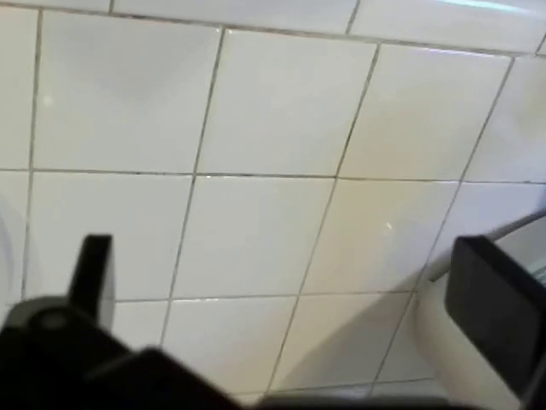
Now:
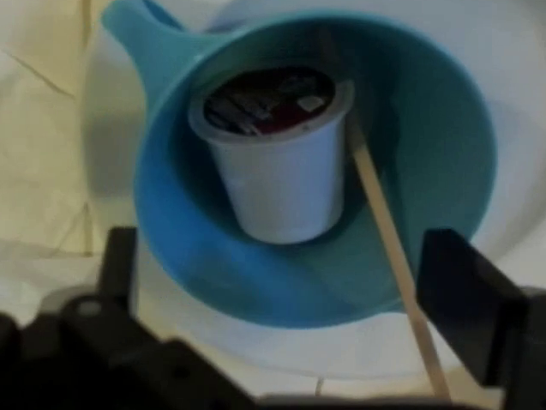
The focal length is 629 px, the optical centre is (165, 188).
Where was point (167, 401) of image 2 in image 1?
on the gripper
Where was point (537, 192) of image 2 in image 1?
out of view
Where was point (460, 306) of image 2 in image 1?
on the gripper
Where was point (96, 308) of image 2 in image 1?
on the gripper
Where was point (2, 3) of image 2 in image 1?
out of view
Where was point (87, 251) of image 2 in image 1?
out of view
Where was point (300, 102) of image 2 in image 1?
out of view
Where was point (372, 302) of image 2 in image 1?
out of view
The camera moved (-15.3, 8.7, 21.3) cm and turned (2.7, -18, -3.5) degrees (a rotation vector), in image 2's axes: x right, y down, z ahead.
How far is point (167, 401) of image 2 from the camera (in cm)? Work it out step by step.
In image 1: it moves with the camera, so can't triangulate
Depth by eye ≈ 8.7 cm
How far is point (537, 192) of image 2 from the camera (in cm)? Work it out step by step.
In image 1: out of view, so can't triangulate
Depth by eye ≈ 23.2 cm
